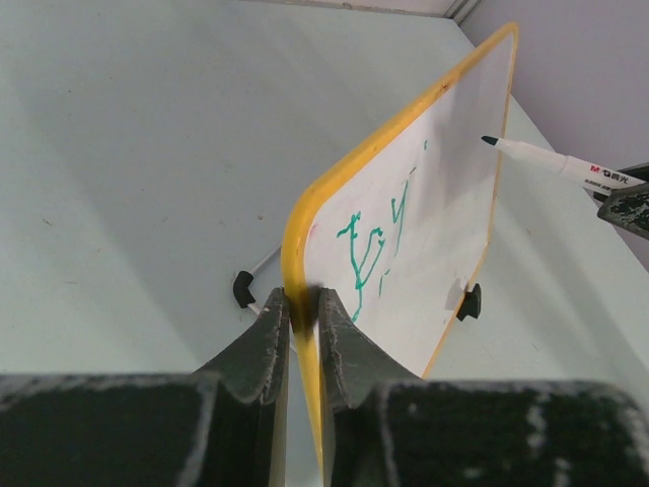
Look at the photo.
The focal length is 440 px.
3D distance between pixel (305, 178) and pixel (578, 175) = 239 mm
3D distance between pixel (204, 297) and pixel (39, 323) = 95 mm
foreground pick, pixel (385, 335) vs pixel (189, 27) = pixel (385, 335)
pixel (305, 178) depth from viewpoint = 392 mm
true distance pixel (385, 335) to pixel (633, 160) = 667 mm
